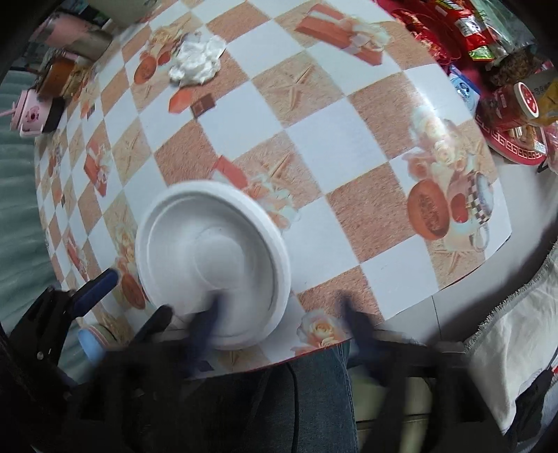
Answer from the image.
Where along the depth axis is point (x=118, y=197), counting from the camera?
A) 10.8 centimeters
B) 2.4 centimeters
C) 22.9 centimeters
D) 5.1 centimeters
C
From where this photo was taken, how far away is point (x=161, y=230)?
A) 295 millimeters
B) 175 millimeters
B
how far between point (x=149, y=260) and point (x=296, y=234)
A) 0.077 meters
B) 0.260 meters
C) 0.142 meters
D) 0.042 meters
C
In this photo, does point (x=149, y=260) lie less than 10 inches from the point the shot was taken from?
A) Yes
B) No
A
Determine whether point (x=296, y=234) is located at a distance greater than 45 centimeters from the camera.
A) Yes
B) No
B
